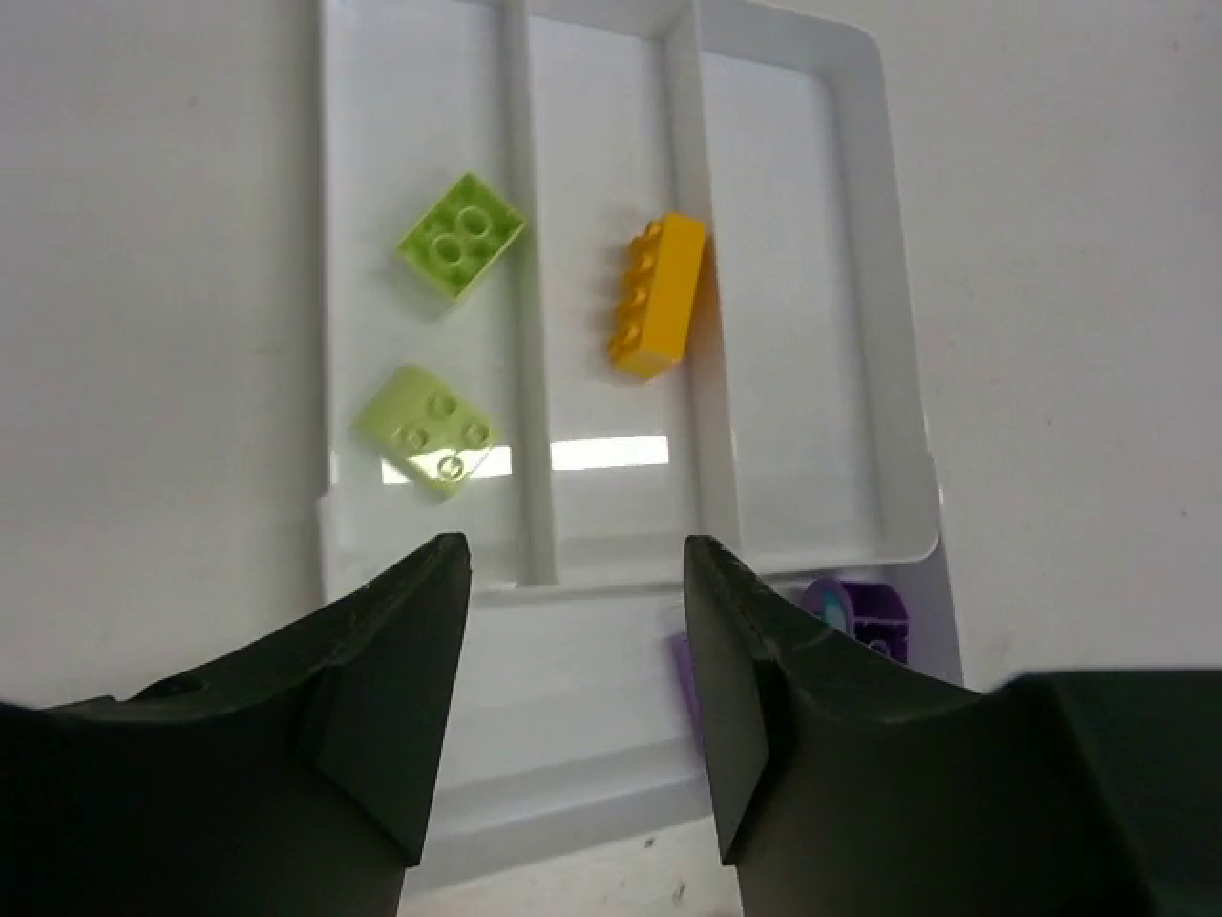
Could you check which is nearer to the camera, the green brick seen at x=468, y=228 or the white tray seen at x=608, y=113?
The green brick.

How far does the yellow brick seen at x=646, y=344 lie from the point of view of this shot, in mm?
303 mm.

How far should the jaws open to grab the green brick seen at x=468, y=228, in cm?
3.1 cm.

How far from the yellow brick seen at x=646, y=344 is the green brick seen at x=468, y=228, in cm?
8.6 cm.

